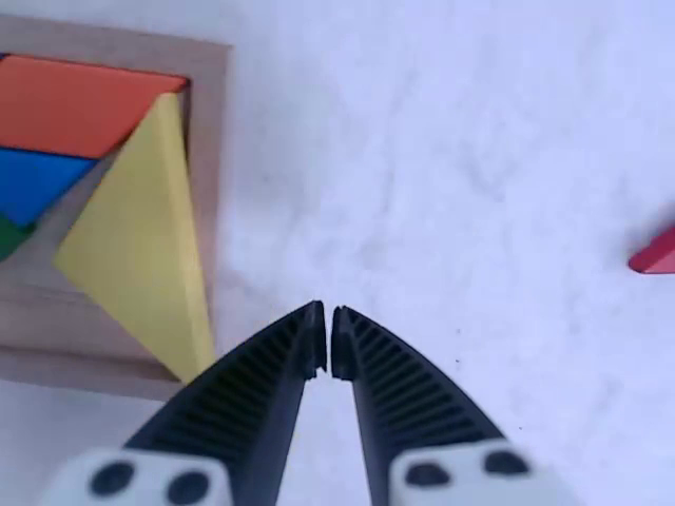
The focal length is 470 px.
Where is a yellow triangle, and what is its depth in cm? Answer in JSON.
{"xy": [128, 252], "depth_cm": 15.7}
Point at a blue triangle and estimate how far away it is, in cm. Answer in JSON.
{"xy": [34, 178], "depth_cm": 14.9}
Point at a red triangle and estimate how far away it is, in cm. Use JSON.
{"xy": [655, 258], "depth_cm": 15.3}
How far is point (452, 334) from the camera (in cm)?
17.1
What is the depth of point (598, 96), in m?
0.139
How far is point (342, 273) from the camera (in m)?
0.163
